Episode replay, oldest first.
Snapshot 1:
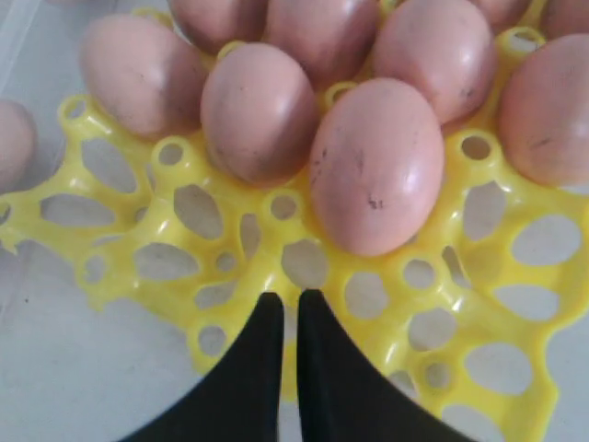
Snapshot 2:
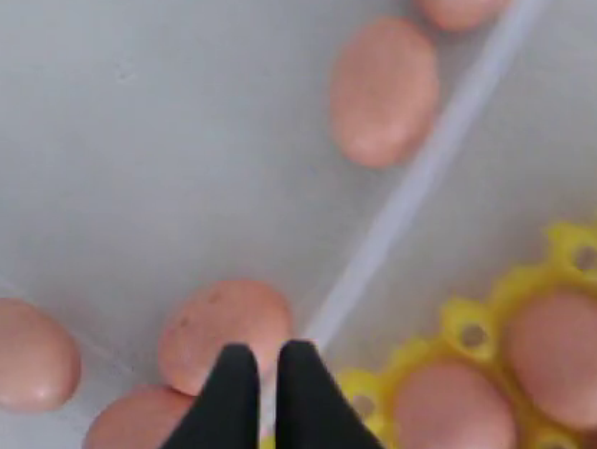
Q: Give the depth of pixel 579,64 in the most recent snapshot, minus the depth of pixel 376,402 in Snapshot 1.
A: 231 millimetres
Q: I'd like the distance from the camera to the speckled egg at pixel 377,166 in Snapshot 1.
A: 133 millimetres
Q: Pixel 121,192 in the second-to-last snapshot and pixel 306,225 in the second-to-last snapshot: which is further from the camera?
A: pixel 121,192 in the second-to-last snapshot
